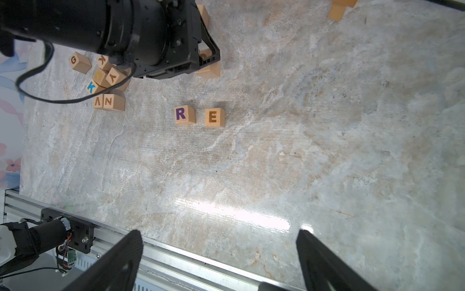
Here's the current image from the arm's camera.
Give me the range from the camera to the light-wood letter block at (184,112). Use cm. Roughly 30.3cm.
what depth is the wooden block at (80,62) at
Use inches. Estimated at 15.5in.
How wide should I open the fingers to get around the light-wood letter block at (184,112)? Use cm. Close to 3.8cm.
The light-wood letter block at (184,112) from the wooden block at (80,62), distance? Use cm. About 31.6cm, straight-line.
